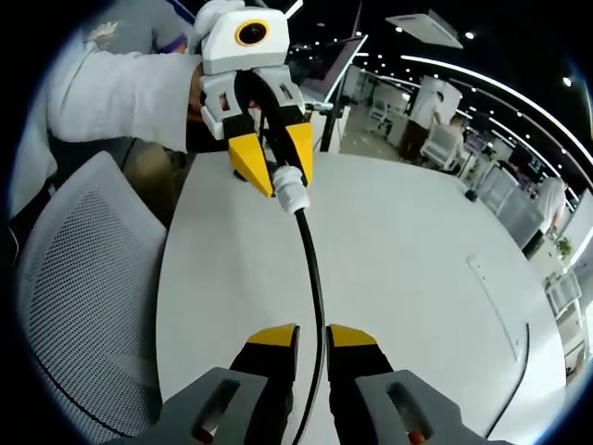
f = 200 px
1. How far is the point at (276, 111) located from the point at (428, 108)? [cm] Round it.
345 cm
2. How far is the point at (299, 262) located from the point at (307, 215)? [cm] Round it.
10 cm
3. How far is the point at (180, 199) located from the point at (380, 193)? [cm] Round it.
44 cm
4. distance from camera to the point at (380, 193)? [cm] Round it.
45 cm
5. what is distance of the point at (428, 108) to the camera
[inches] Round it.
88 in
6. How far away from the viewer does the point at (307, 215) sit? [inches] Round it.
13 in
